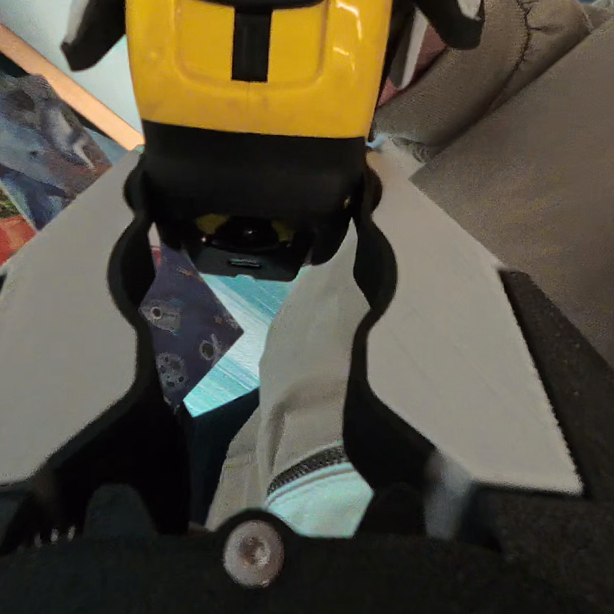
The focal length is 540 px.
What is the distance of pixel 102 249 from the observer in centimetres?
9.3

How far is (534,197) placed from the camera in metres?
0.246

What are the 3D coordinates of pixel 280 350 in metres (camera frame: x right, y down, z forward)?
(-0.018, 0.022, 0.338)

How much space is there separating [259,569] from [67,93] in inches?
24.03

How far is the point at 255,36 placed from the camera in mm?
88

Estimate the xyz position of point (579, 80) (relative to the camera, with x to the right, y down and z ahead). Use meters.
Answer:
(0.125, -0.106, 0.245)

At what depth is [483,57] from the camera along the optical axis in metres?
0.261

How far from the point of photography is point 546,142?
0.816 ft

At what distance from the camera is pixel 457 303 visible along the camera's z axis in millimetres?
89

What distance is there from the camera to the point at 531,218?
0.244 m

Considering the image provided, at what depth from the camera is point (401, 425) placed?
0.074 metres

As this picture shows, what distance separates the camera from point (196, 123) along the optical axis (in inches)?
3.84

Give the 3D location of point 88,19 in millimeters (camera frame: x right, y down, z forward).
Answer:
(-43, -57, 96)
